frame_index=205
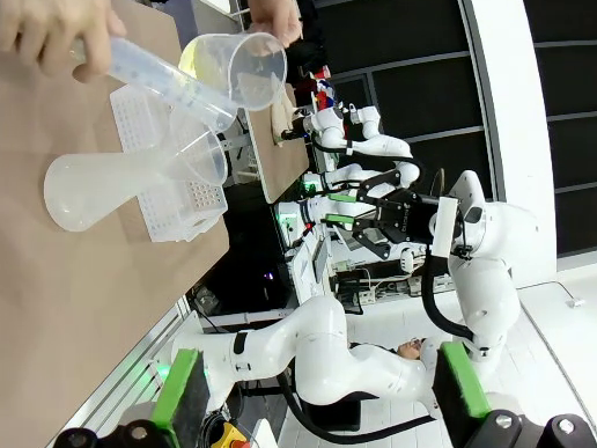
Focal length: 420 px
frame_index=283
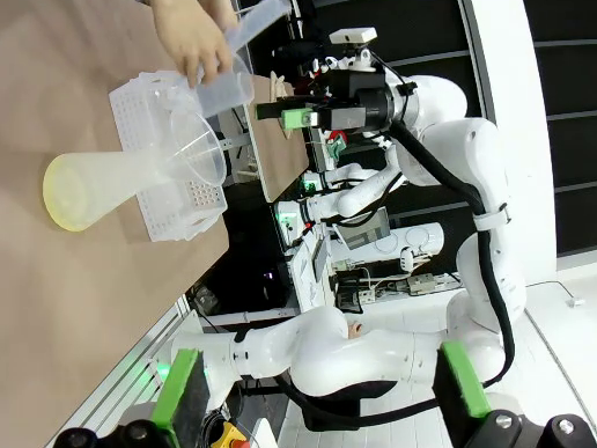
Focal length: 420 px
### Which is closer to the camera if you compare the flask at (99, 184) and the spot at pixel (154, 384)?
The flask at (99, 184).

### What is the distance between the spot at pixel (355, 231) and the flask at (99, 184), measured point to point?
About 272 cm.

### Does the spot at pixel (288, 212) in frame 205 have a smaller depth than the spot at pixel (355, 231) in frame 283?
Yes.

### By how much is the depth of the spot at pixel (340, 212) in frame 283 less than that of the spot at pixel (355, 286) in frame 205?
243 cm.

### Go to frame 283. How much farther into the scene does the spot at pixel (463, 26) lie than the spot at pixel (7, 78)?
About 396 cm.

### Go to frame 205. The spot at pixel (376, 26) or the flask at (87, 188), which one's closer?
The flask at (87, 188).

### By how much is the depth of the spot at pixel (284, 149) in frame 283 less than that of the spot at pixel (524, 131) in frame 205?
198 cm.

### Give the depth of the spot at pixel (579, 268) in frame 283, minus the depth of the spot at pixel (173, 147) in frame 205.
395 cm.

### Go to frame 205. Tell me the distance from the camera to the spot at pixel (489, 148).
About 460 cm.

